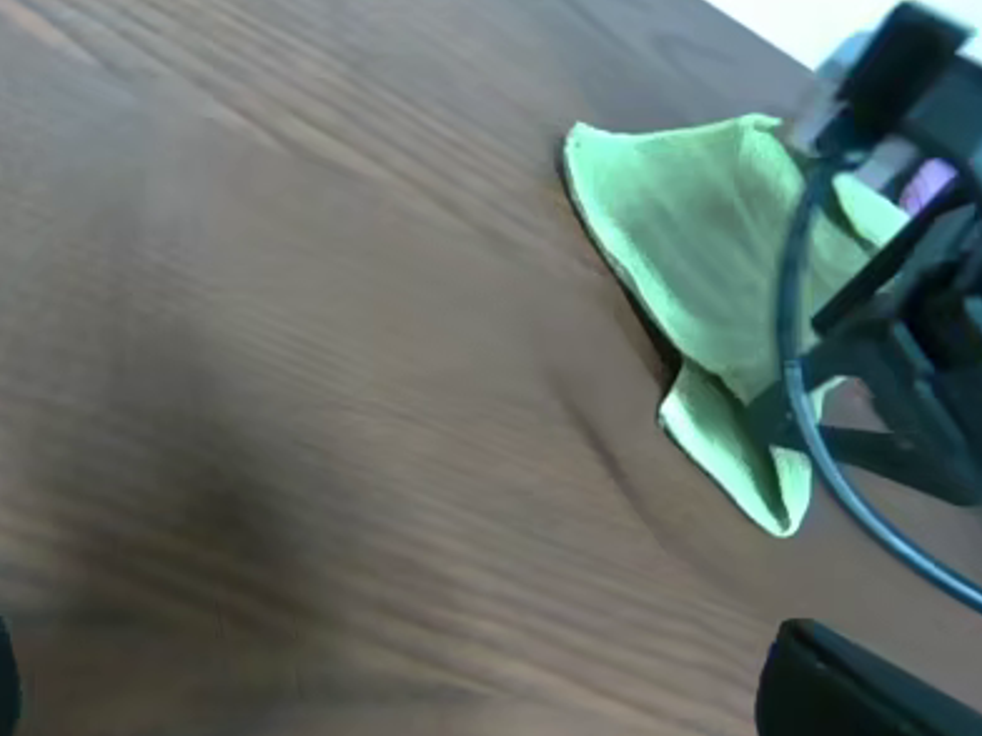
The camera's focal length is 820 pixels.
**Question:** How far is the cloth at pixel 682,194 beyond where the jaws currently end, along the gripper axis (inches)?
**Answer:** Estimated 14.2 inches.

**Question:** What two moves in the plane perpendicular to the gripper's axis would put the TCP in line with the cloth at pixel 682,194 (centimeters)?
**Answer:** You'd move 16.1 centimeters to the right and 3.4 centimeters down.

